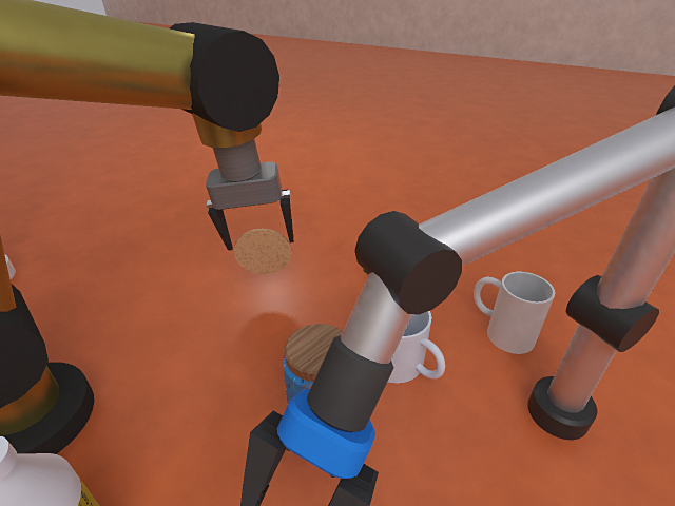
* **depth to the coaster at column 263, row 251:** 63.0 centimetres
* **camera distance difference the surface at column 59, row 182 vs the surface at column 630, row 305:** 66.5 centimetres
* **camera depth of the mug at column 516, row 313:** 54.1 centimetres
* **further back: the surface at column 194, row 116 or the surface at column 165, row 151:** the surface at column 165, row 151
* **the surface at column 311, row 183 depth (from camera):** 103.1 centimetres
